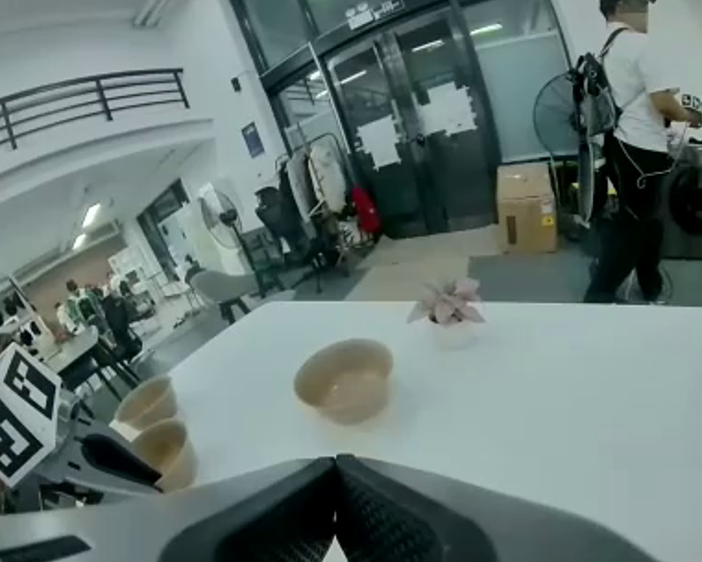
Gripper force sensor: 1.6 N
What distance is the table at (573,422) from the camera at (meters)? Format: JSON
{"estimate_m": 0.20}
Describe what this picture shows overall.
A gripper points over a white table with some tan bowls and a small potted plant with pinkish leaves. Behind it is a large indoor workspace with dark double doors, a cardboard box, fans, a clothes rack and a person wearing a backpack. More people and furniture can be seen further back on the left.
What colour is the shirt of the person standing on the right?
White
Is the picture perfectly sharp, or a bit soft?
A bit soft
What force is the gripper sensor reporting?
1.6 N
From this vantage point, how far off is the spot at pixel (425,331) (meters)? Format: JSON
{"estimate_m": 0.41}
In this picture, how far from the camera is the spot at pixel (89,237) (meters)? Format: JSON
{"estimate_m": 3.97}
